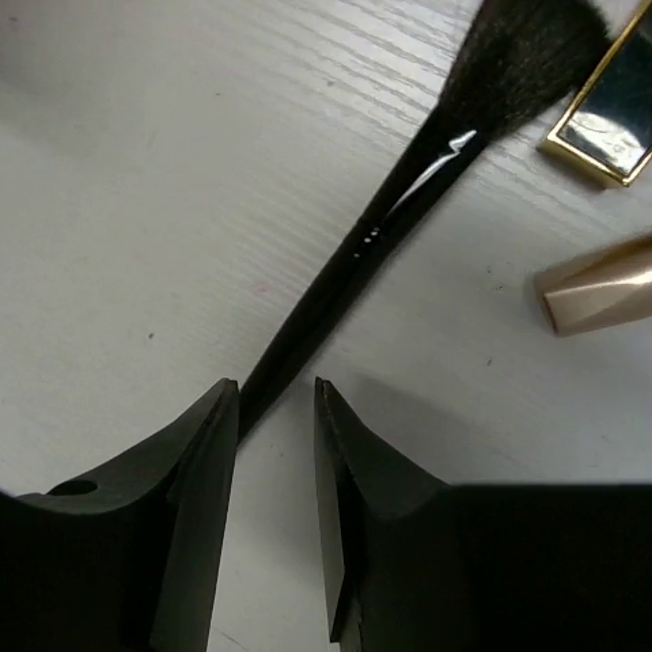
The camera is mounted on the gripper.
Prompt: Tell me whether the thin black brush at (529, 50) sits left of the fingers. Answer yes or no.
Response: No.

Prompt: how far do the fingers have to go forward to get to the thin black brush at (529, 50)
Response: 6.0 cm.

